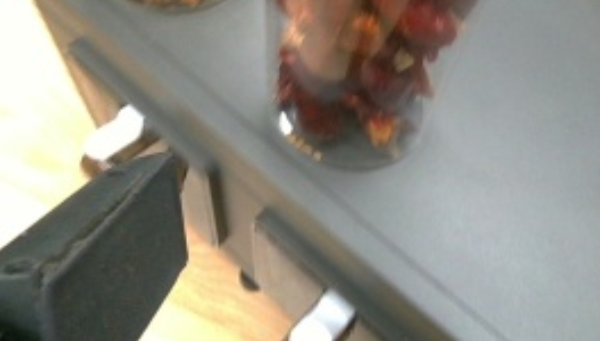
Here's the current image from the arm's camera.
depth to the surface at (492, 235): 7 inches
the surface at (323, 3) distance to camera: 5 inches
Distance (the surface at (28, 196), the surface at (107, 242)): 11 inches
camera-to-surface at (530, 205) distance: 7 inches
